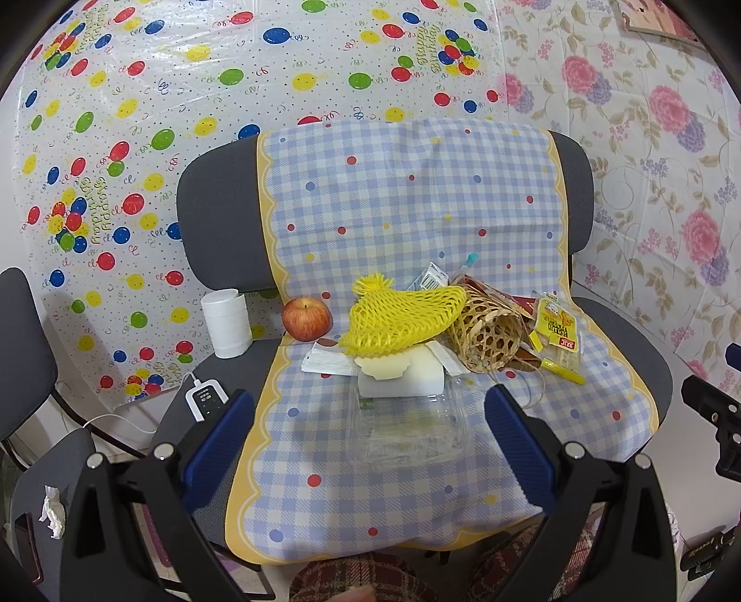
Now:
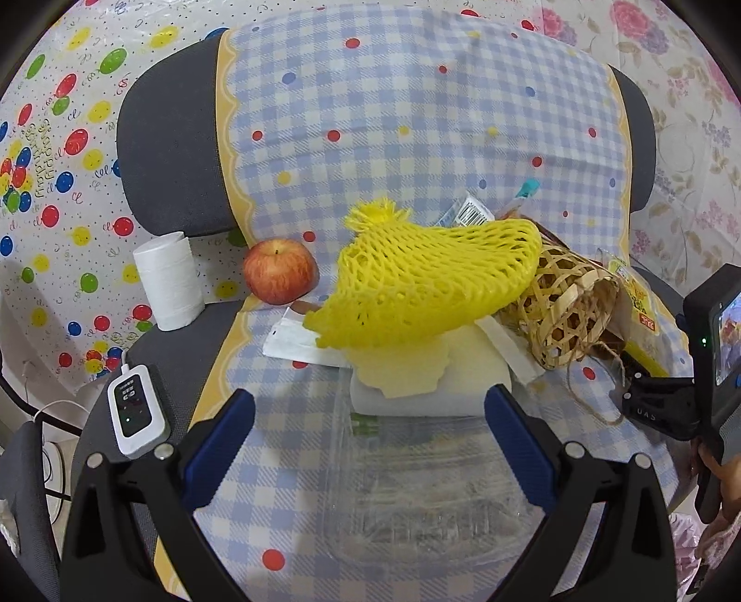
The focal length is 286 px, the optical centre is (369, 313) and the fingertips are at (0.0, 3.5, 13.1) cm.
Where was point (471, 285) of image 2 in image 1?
[420, 325]
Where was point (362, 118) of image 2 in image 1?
[359, 218]
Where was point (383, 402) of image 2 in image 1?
[375, 384]
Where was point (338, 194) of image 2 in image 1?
[345, 268]
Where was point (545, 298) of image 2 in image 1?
[466, 329]
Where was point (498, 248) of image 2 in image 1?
[439, 304]
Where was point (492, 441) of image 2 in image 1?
[436, 408]
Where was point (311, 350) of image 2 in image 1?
[333, 367]
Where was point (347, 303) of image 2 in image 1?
[354, 337]
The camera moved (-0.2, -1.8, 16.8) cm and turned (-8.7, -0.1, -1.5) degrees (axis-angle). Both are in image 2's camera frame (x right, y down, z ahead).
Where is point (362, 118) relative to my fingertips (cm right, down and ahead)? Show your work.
Same point in image 1: (359, 218)
Lens distortion: too large to triangulate
Estimated depth: about 23.8 cm
Right of the camera: about -0.7 cm
Down from the camera: about -19.6 cm
From the fingertips = (right, down, depth) - fingertips = (-0.7, -19.6, 23.8) - (0.0, 3.5, 13.1) = (-0.7, -23.1, 10.7) cm
If I closed now, would that point be between the fingertips? no
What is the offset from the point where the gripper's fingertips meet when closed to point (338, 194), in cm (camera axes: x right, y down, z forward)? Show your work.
Same point in image 1: (345, 268)
Lens distortion: too large to triangulate
Estimated depth: about 28.8 cm
Right of the camera: about -3.3 cm
Down from the camera: about -12.8 cm
From the fingertips = (right, down, depth) - fingertips = (-3.3, -12.8, 28.8) - (0.0, 3.5, 13.1) = (-3.3, -16.3, 15.7) cm
If I closed now, would that point be between the fingertips? no
